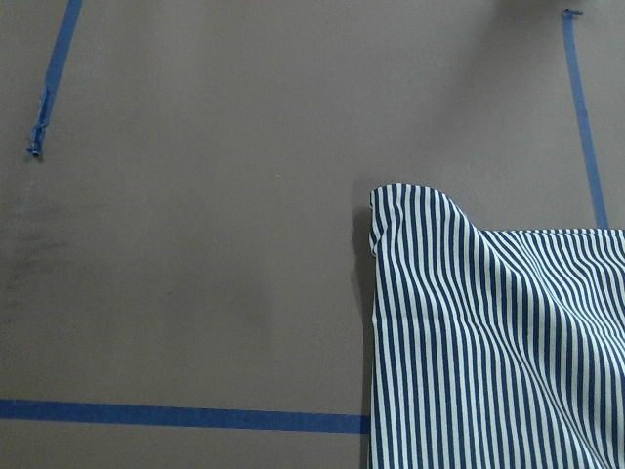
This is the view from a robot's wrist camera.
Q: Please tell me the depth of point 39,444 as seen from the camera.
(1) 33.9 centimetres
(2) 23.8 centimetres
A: (2)
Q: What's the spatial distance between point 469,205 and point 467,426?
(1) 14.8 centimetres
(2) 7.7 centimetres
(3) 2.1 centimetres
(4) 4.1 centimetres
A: (1)
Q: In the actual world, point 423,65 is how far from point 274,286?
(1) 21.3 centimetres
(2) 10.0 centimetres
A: (1)
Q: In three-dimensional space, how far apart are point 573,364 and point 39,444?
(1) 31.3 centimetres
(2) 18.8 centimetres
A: (1)
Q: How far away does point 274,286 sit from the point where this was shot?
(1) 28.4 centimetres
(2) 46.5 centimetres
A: (1)
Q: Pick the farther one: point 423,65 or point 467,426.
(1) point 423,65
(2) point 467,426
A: (1)
